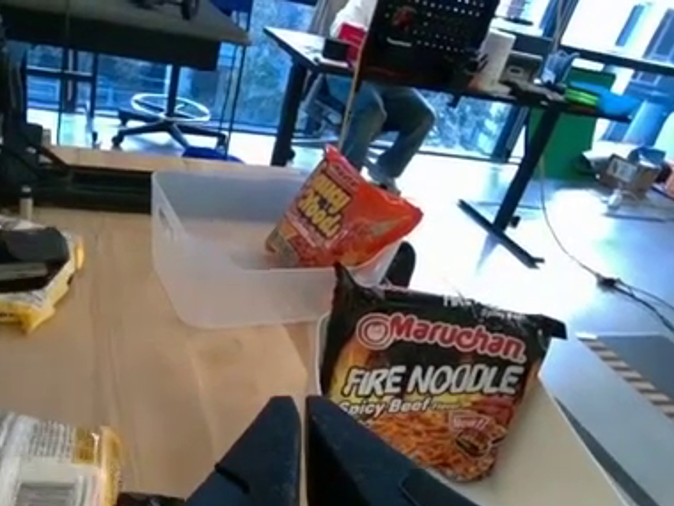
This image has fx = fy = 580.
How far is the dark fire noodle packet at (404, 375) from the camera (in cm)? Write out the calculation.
Real size ≈ 12.1 cm
Endpoints: (321, 356), (518, 403)
Size in the image = √((518 − 321)² + (403 − 356)²) = 203 px
Distance = focal length × real size / size in the image = 580 × 12.1 / 203 = 34.6 cm
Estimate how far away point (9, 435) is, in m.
0.259
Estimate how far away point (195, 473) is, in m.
0.342
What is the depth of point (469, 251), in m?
2.967
